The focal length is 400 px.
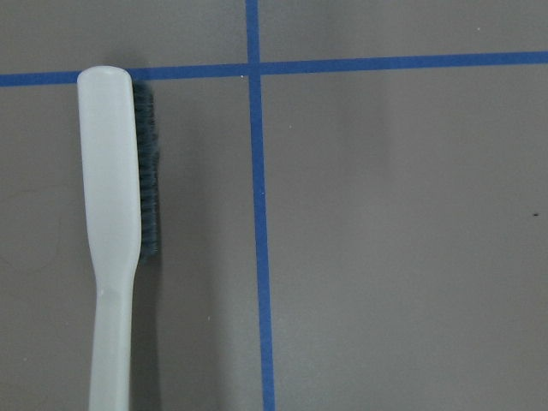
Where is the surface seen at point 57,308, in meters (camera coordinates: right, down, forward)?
(-0.183, 0.088, 0.333)

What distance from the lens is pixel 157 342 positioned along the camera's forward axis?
334 millimetres

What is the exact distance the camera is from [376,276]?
0.331 meters

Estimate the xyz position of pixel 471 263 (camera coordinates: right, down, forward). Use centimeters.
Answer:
(16.4, 4.9, 33.0)

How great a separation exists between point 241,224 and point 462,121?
202 millimetres

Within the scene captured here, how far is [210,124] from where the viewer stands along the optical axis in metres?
0.326

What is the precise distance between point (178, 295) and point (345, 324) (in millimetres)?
142

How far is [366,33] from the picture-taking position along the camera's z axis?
0.323 metres

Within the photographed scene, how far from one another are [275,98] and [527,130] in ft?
0.687

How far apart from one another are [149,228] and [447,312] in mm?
257

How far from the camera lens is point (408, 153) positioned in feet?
1.072

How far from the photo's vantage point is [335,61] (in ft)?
1.062

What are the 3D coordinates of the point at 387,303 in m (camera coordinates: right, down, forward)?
(0.094, 0.083, 0.332)

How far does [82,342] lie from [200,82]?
240mm

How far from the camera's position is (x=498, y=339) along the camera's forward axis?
0.333 metres

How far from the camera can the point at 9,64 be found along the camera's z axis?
325mm

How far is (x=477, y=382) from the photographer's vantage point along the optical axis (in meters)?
0.334

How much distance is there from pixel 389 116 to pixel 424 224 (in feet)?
0.310
